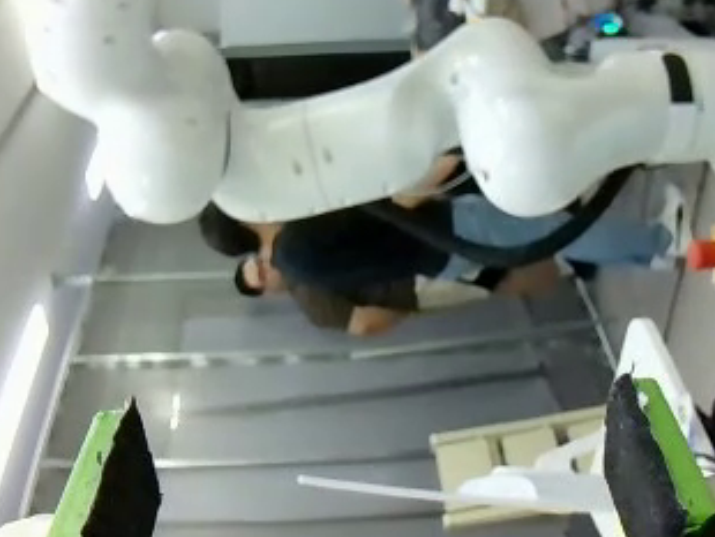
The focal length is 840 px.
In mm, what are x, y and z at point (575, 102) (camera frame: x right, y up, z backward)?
(196, 147, -728)

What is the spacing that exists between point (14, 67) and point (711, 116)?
9.951ft

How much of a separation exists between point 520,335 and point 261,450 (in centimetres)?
159.8

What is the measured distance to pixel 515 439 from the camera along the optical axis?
332.7 centimetres

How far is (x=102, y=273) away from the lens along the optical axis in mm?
4260

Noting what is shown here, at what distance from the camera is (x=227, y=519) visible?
3.732m

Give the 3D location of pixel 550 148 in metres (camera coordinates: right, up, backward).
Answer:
(0.169, 0.103, -0.718)

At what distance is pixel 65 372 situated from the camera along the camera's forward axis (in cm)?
382.0

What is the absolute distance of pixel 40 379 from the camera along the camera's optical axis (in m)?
3.425

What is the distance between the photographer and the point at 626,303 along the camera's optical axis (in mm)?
3737

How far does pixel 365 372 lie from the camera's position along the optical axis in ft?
14.706

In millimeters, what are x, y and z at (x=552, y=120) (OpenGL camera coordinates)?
(170, 127, -714)

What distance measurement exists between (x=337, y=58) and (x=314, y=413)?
2.147m

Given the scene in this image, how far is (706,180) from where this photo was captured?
9.032ft

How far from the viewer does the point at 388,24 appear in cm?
492.2
